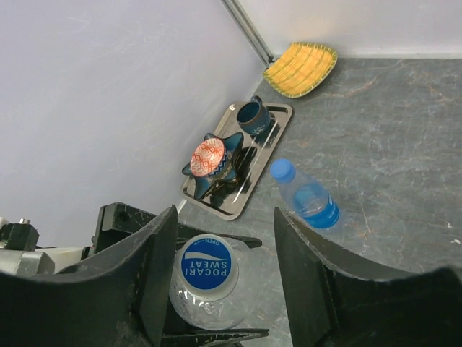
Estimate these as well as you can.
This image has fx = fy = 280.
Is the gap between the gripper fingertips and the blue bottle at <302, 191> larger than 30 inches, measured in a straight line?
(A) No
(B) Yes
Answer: A
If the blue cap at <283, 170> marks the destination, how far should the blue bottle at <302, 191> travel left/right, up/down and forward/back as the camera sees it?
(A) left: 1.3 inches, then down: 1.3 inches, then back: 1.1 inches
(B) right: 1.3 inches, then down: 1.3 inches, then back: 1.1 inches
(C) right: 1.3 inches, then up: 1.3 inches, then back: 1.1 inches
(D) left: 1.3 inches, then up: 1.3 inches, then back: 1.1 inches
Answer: D
